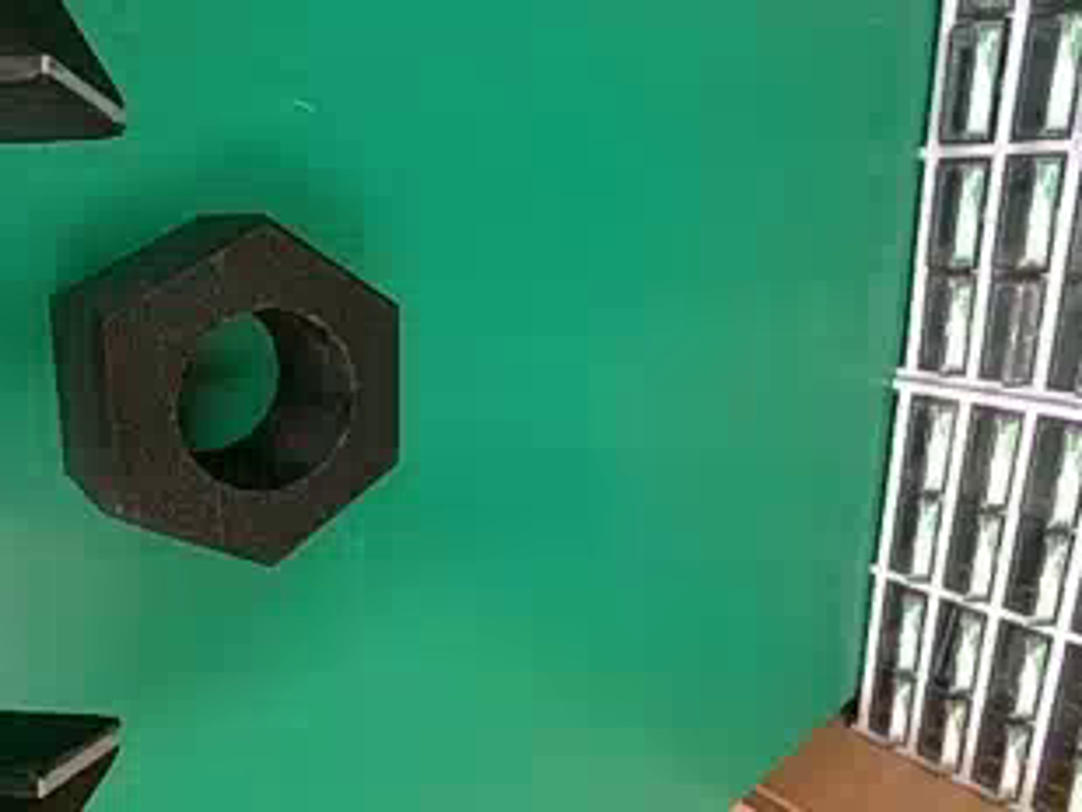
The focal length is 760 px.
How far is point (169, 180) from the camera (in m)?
0.23
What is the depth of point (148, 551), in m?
0.24
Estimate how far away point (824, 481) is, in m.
0.54
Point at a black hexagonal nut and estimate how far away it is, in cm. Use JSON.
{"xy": [124, 411], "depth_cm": 18.2}
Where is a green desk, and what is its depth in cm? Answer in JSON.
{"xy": [590, 435], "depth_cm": 37.0}
